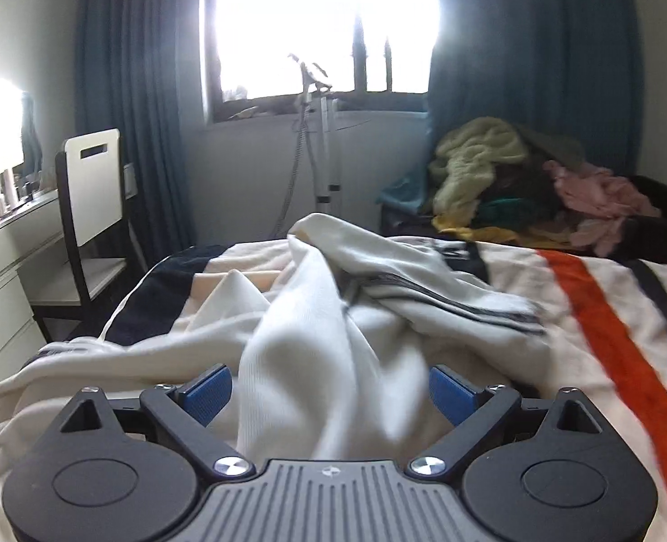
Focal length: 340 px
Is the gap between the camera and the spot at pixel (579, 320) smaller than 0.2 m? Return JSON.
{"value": false}
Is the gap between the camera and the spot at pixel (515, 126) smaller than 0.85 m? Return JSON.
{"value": false}
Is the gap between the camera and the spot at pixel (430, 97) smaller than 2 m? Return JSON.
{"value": true}
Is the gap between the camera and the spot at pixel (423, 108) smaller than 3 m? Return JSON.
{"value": true}
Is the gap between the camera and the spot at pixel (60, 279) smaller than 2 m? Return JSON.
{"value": true}
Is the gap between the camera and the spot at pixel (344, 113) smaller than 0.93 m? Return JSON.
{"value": false}
